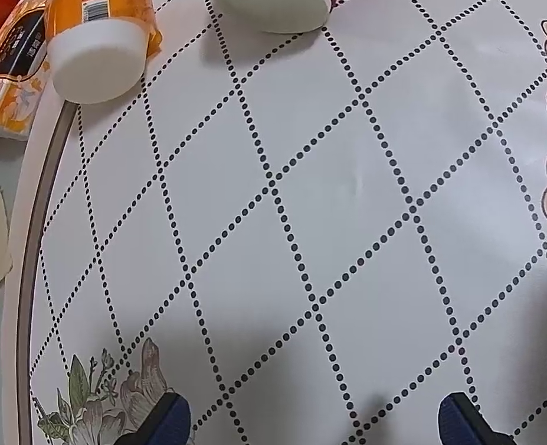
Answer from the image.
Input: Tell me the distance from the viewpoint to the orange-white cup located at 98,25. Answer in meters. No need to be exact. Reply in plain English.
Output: 0.17 m from the camera.
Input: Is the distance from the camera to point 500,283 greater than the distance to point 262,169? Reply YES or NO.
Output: NO
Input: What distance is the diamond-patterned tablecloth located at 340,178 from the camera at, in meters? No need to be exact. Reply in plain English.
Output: Depth: 0.18 m.
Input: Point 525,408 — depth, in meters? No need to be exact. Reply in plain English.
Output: Somewhere near 0.13 m.
